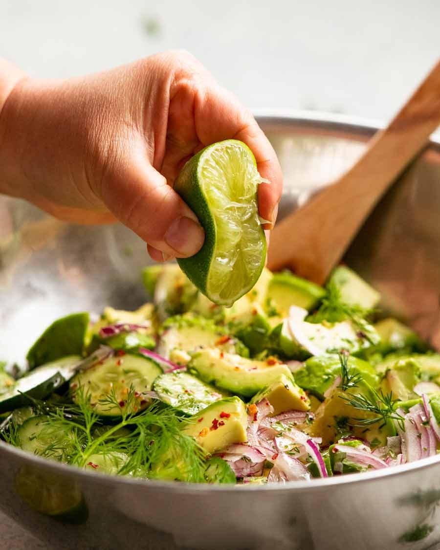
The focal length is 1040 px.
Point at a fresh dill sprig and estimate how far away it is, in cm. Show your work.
Pixel: (122, 436)
Edges: (11, 431), (205, 452)
Apparent size = sqrt((205 - 11)**2 + (452 - 431)**2) = 195 px
Physical size ~ 7.7 cm
Distance = focal length * physical size / apparent size = 1040 * 7.7 / 195 = 41.1 cm
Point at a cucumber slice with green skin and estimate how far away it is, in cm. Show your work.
Pixel: (117, 383)
Edges: (71, 394), (162, 372)
Apparent size = sqrt((162 - 71)**2 + (394 - 372)**2) = 94 px
Physical size ~ 4.1 cm
Distance = focal length * physical size / apparent size = 1040 * 4.1 / 94 = 45.4 cm
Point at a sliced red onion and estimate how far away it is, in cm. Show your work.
Pixel: (361, 456)
Edges: (334, 446), (386, 466)
Apparent size = sqrt((386 - 334)**2 + (466 - 446)**2) = 56 px
Physical size ~ 2.2 cm
Distance = focal length * physical size / apparent size = 1040 * 2.2 / 56 = 40.9 cm
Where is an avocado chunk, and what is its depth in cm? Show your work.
Pixel: (236, 371)
Edges: (189, 363), (289, 377)
Apparent size = sqrt((289 - 189)**2 + (377 - 363)**2) = 101 px
Physical size ~ 4.4 cm
Distance = focal length * physical size / apparent size = 1040 * 4.4 / 101 = 45.3 cm
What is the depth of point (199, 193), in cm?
38.5
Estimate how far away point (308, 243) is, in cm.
57.4
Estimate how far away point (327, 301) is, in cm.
53.6
